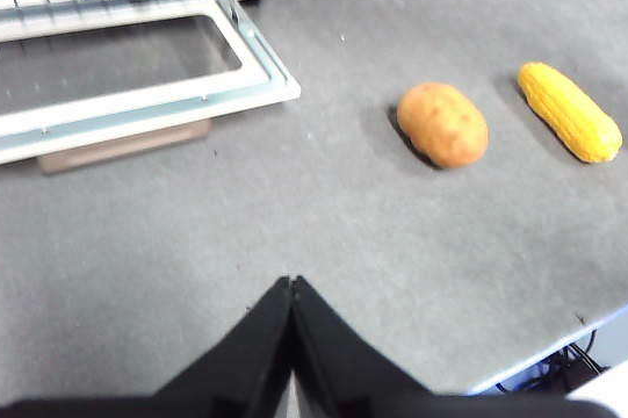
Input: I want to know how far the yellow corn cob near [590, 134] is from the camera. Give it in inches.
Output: approximately 20 inches
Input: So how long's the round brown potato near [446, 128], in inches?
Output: approximately 3 inches
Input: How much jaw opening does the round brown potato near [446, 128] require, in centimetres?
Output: approximately 6 centimetres
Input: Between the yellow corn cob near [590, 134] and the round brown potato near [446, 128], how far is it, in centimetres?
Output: approximately 17 centimetres
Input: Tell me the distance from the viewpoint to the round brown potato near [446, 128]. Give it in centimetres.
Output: approximately 46 centimetres
